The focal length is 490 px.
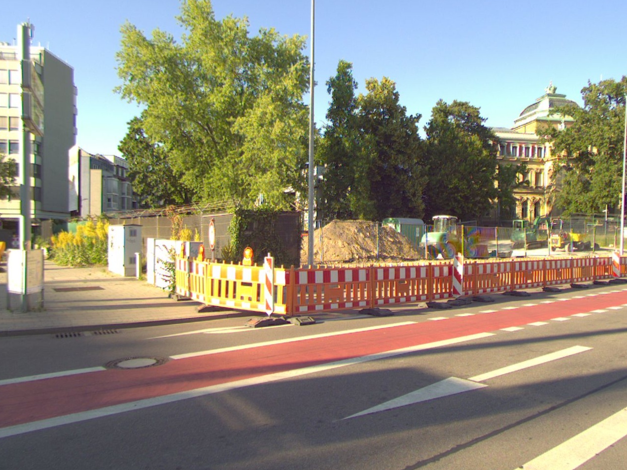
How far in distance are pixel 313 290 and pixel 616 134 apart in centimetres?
6332

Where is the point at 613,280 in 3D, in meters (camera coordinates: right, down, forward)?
(12.48, 1.79, 19.92)

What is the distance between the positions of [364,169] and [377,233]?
861 inches

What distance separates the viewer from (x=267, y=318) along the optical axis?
9.50 metres

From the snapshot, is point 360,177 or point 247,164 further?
point 360,177

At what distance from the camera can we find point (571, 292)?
14881mm

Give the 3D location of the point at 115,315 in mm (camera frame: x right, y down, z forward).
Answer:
(-3999, 1560, 9977)

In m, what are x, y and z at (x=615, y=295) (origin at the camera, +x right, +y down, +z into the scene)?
(8.88, 1.71, 14.08)

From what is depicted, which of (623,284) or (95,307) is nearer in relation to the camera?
(95,307)

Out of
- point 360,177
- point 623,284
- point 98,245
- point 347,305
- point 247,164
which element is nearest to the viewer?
point 347,305

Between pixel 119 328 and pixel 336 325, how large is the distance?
4051 millimetres

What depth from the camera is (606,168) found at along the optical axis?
61.8 m

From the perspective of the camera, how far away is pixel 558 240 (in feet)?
132

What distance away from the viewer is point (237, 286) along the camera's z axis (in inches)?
528

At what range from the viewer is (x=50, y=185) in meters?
75.8

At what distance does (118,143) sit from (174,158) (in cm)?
1392

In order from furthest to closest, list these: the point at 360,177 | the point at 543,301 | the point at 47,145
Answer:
the point at 47,145, the point at 360,177, the point at 543,301

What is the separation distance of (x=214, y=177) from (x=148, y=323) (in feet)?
105

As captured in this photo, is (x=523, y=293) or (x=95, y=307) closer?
(x=95, y=307)

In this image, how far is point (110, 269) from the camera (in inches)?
783

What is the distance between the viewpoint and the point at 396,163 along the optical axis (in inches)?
2039

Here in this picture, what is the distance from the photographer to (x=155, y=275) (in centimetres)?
1544

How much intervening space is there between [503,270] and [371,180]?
38.3m
